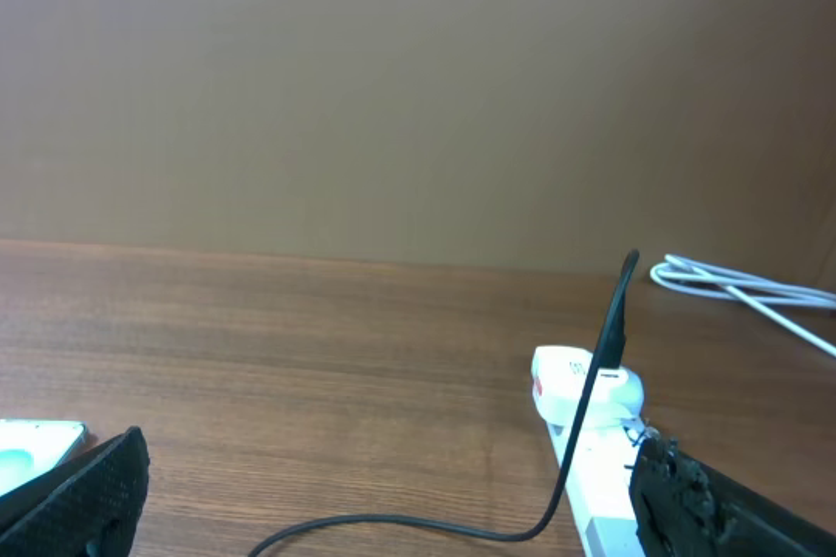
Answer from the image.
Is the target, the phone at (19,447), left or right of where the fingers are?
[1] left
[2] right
1
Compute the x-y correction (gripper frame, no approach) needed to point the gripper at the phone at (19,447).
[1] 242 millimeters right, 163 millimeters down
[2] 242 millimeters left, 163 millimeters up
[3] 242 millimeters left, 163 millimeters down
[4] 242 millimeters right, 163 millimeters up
3
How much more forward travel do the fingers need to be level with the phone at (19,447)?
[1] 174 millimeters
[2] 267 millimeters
1
